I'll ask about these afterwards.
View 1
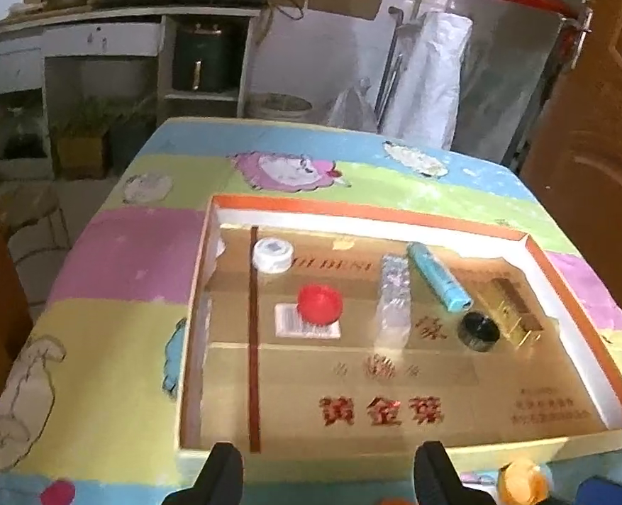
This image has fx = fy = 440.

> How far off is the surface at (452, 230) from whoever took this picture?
Maybe 15.1in.
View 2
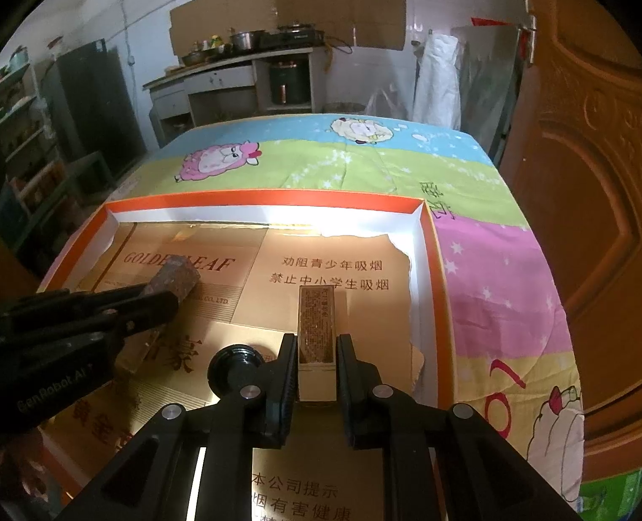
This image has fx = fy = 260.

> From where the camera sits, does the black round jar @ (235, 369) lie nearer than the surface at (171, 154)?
Yes
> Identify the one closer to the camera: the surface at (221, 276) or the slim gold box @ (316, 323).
The slim gold box @ (316, 323) is nearer.
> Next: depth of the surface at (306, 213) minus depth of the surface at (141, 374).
It's 2.5in farther away.
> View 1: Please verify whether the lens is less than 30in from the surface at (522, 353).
Yes
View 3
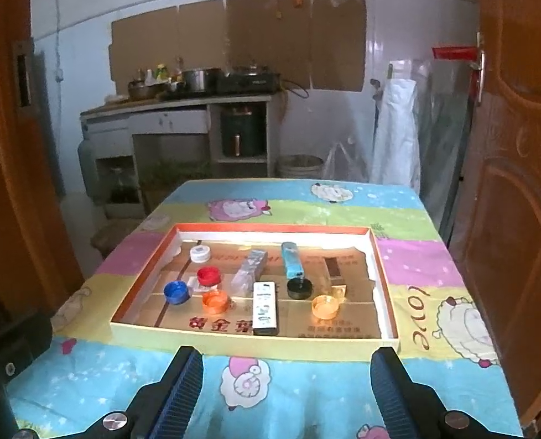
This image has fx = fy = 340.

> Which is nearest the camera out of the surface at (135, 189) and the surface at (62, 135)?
It looks like the surface at (135, 189) is nearer.
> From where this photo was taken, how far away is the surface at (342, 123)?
83.1in, roughly.
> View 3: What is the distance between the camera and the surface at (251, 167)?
76.6in or so.
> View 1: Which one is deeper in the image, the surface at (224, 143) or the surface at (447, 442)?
The surface at (224, 143) sits farther back.
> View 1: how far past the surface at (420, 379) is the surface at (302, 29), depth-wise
About 61.5in further away.
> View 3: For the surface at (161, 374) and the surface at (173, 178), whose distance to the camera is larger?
My answer is the surface at (173, 178).
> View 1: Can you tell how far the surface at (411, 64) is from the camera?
Looks like 54.0in.
